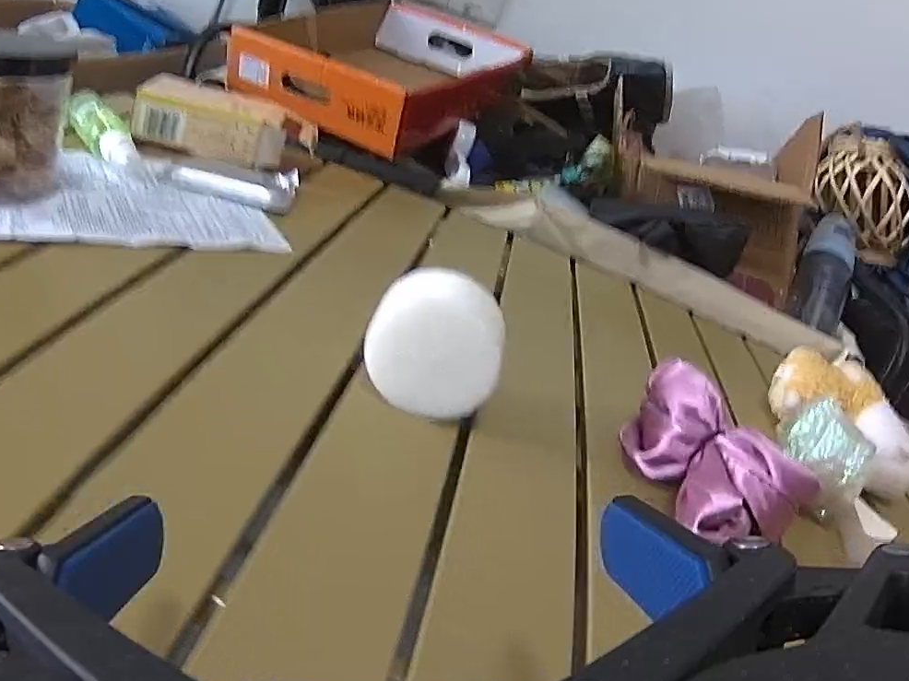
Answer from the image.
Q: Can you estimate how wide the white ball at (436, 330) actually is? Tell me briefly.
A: It measures about 2.3 in.
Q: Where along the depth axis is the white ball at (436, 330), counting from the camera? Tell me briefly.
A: Looks like 11.6 in.
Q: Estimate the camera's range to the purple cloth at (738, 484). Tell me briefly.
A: Its depth is about 10.9 in.
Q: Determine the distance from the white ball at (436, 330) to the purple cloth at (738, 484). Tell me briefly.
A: That's roughly 6.1 in.
